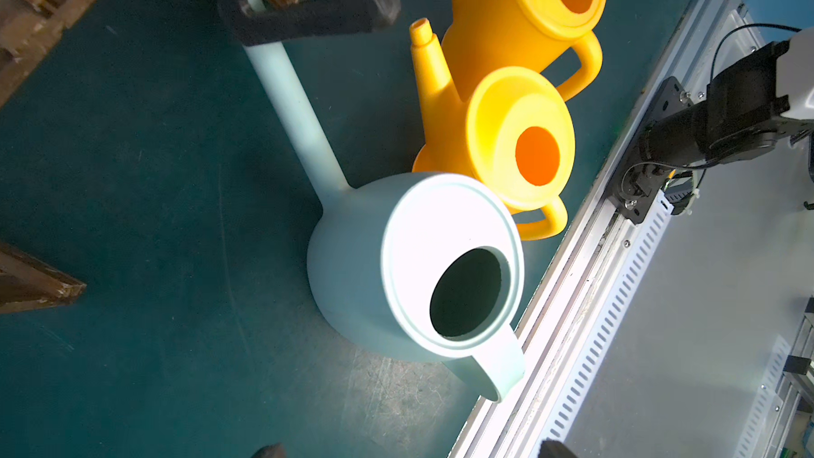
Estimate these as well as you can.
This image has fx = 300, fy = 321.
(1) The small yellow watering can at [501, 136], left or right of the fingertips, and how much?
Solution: right 6 cm
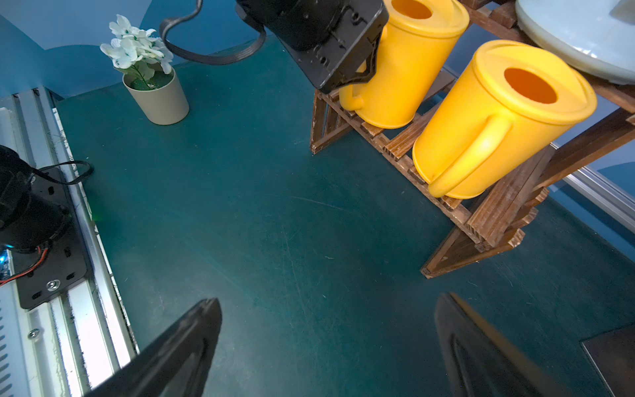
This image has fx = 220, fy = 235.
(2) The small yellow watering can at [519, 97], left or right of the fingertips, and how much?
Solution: right 15 cm
